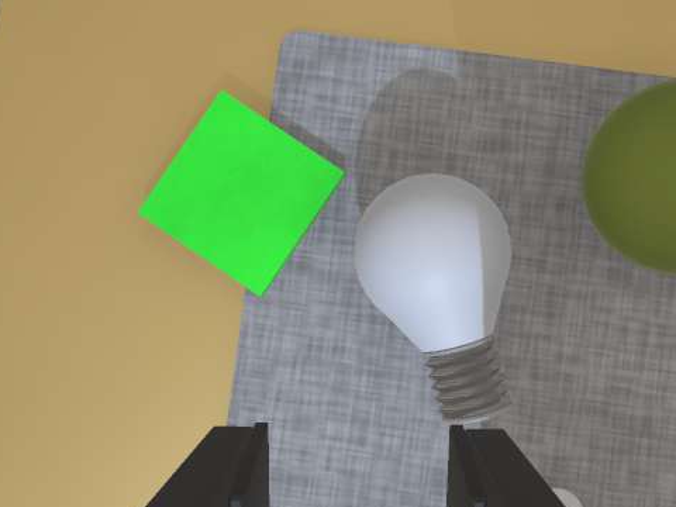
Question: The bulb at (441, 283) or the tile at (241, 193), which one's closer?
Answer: The bulb.

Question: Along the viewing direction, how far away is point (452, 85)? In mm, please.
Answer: About 248 mm.

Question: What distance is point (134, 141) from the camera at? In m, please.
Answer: About 0.260 m.

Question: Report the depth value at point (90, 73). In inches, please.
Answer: About 10.3 in.

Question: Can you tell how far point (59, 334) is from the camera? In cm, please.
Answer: About 26.1 cm.

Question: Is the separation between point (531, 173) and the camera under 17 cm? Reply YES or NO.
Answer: NO.

